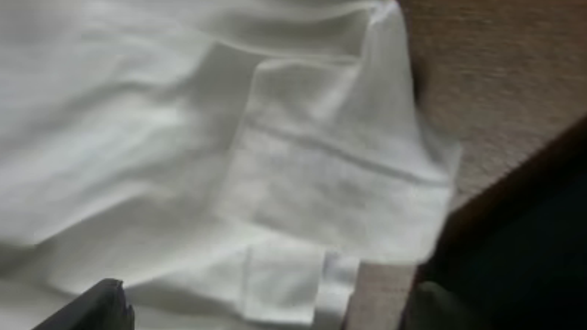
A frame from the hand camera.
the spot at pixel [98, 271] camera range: 163 millimetres
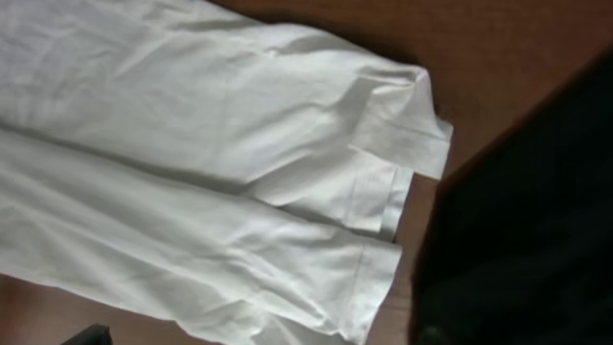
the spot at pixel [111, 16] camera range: 307 millimetres
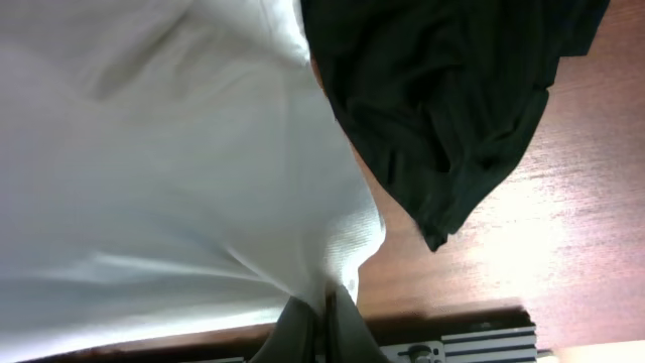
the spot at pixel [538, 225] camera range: 327 millimetres
